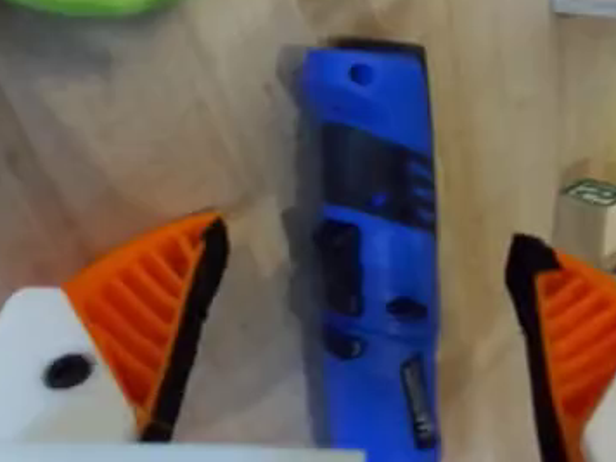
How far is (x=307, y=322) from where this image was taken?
24.6 centimetres

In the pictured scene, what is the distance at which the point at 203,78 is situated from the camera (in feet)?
0.607

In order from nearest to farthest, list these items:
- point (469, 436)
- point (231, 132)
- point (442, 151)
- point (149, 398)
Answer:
point (149, 398)
point (231, 132)
point (442, 151)
point (469, 436)

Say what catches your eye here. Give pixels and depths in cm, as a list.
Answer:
- thick bright blue-handled screwdriver (371, 262): 20.5 cm

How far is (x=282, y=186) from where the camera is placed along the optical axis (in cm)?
21.6

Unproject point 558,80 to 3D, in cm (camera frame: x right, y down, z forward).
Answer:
(12.2, -7.4, 30.0)

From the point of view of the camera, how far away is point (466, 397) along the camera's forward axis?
1.116 ft

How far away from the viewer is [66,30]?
15.9 centimetres

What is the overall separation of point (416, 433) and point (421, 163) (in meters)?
0.103

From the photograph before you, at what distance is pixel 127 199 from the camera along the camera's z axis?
7.23 inches

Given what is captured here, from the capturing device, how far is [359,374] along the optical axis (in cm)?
22.1

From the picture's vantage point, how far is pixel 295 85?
206 mm

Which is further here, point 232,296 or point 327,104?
point 232,296

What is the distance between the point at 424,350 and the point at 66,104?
141mm

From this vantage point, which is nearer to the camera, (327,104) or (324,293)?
(327,104)

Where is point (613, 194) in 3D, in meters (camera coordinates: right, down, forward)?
(0.163, -0.019, 0.327)

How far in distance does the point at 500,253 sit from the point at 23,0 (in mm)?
247

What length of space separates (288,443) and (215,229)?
0.368 ft
